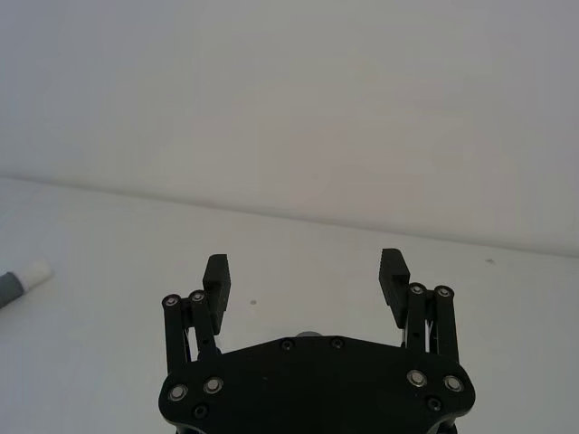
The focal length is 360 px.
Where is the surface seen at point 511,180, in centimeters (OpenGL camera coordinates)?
(29.7, 4.9, -47.5)

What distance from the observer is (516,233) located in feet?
1.657

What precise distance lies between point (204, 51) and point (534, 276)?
0.520 meters

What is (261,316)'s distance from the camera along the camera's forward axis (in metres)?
0.363

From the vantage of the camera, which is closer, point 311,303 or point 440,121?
point 311,303

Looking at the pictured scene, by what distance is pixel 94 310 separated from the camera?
0.362 meters

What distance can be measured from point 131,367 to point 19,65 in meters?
0.556

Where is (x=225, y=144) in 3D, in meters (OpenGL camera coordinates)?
(-0.102, 0.113, -0.555)

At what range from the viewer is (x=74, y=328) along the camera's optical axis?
34.3cm

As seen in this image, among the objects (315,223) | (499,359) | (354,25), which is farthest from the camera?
(315,223)

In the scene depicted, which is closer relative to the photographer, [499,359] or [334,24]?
[499,359]

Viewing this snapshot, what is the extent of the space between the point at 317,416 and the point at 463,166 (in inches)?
18.25

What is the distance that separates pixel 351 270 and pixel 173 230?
255mm

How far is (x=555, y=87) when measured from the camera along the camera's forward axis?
414 millimetres

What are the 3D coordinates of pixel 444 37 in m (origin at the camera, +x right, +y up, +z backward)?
(0.180, 0.211, -0.414)

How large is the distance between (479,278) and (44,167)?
758 millimetres

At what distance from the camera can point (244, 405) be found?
100mm

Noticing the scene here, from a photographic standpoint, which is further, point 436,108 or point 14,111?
point 14,111

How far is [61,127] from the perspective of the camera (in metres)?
0.616

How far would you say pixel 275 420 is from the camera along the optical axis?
9.5 centimetres

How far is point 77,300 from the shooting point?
373 millimetres

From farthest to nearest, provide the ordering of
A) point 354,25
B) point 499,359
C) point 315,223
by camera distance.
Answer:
point 315,223 > point 354,25 > point 499,359

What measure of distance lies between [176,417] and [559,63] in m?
0.510
